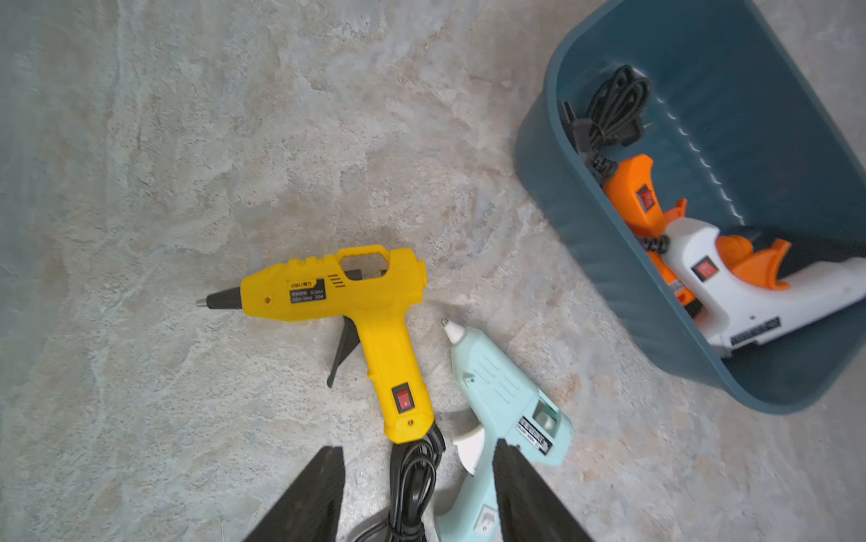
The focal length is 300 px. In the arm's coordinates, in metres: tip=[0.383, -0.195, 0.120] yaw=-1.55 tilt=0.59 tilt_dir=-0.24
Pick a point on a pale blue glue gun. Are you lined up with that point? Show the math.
Pale blue glue gun: at (518, 414)
Spot straight below the gripper: (396, 388)
Error right in the picture ~ 0.076 m
Error up in the picture ~ -0.017 m
Picture right, in the arm's axes = (cos(yaw), sin(yaw)) = (cos(-1.55), sin(-1.55)) = (0.021, -1.000)
Picture up, in the arm's axes = (-sin(yaw), cos(yaw)) = (1.000, 0.021)
Move = error right * picture right + error up * picture up = 0.076 * (0.021, -1.000) + (-0.017) * (1.000, 0.021) = (-0.015, -0.076) m
Target = tip + move = (0.383, -0.195) + (-0.015, -0.076) = (0.368, -0.271) m
Length of the move = sqrt((-0.015)**2 + (-0.076)**2) = 0.077 m
Lined up (within 0.02 m)? 0.077 >= 0.02, so no
